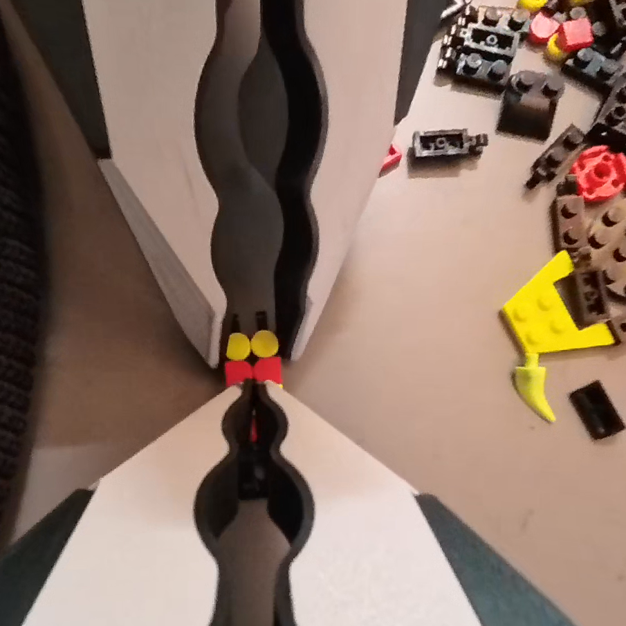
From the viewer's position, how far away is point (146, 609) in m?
0.07

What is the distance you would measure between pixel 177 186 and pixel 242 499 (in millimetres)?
86

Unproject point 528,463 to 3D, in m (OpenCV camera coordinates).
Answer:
(0.063, 0.045, 0.166)

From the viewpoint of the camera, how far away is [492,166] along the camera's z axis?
0.19m

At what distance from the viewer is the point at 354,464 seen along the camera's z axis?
0.10m

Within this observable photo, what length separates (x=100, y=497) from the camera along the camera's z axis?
86 millimetres

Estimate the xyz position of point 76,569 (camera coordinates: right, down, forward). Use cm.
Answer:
(-3.4, 3.6, 7.1)

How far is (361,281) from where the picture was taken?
0.590 ft

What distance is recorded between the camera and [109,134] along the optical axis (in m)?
0.12

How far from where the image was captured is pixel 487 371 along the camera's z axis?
174 mm

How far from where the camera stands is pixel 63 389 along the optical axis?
162 millimetres

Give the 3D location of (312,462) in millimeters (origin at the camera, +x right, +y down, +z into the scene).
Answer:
(0, 28, 100)

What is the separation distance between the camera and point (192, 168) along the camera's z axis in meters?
0.13
